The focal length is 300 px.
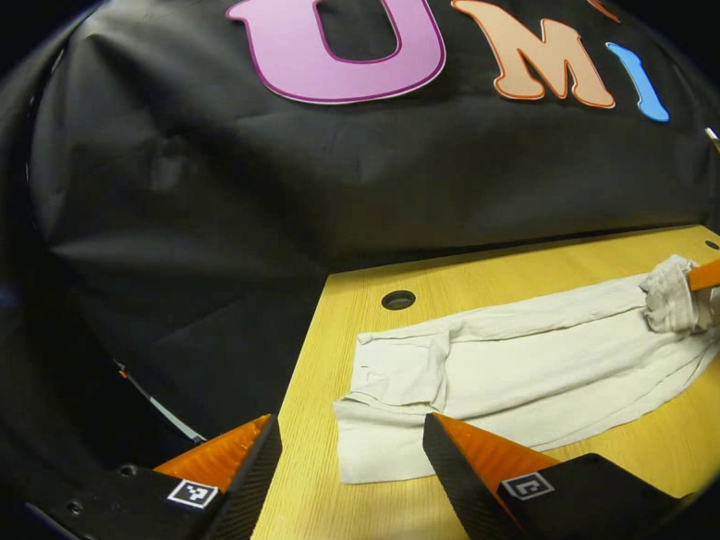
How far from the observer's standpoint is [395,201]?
0.444 m

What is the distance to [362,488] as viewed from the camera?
0.177 m

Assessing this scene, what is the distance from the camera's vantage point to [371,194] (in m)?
0.436

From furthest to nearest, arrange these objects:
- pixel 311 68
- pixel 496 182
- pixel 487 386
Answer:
pixel 496 182, pixel 311 68, pixel 487 386

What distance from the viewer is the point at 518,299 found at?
37.0 cm

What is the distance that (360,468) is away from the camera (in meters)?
0.194

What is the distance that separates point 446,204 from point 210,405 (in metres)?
0.650

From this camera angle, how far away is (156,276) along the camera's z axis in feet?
1.300

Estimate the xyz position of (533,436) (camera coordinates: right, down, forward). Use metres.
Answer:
(0.146, 0.152, 0.175)

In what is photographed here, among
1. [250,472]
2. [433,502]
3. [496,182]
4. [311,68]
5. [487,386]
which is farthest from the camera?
[496,182]

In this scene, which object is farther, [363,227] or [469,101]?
[363,227]

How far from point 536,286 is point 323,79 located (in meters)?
0.456

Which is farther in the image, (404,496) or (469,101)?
(469,101)

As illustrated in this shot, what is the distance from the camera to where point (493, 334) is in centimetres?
30.8

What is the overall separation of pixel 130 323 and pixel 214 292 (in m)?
0.173

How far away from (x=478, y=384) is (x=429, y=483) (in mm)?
119

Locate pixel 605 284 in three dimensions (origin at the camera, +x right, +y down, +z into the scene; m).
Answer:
(0.372, 0.015, 0.333)

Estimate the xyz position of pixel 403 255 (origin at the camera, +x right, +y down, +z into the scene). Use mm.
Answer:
(78, -30, 525)

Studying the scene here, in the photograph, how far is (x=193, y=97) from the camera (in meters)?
0.311

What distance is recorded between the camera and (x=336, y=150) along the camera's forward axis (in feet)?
1.282

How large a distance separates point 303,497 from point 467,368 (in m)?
0.213

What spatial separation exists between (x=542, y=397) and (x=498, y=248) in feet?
1.232

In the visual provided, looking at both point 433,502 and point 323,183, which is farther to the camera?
point 323,183
